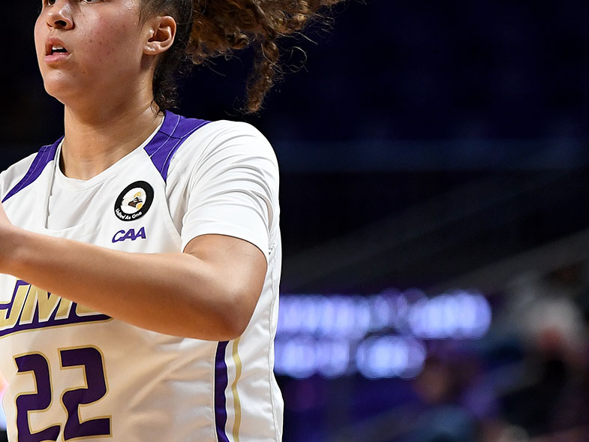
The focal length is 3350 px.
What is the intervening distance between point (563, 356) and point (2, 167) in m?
6.92

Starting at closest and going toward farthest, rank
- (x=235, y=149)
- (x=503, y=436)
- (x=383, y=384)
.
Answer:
1. (x=235, y=149)
2. (x=503, y=436)
3. (x=383, y=384)

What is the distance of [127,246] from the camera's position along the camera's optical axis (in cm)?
611

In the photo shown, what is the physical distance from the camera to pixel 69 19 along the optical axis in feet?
20.8

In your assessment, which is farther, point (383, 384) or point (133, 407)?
point (383, 384)

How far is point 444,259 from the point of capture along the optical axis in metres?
25.6

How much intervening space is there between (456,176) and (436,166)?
19cm

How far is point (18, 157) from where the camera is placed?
26.3 m

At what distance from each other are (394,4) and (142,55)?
22.1 metres

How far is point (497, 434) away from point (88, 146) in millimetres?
13723

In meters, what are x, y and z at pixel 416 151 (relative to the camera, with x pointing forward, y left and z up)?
(26.30, -0.95, 0.55)

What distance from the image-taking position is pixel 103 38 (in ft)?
20.8

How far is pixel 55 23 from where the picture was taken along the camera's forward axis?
634cm

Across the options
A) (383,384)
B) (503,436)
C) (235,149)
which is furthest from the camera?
(383,384)

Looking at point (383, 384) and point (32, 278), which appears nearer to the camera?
point (32, 278)

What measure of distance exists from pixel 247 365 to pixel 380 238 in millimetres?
19395

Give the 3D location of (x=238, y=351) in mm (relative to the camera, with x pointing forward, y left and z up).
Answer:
(6116, 101, -239)

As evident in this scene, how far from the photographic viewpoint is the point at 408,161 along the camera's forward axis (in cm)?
2615

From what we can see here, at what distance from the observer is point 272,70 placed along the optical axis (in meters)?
7.22

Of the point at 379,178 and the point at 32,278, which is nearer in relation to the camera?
the point at 32,278

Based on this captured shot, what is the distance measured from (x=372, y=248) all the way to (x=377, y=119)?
261 cm

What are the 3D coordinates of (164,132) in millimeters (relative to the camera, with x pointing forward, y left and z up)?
(6513, 253, 172)

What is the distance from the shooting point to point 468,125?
87.9 feet
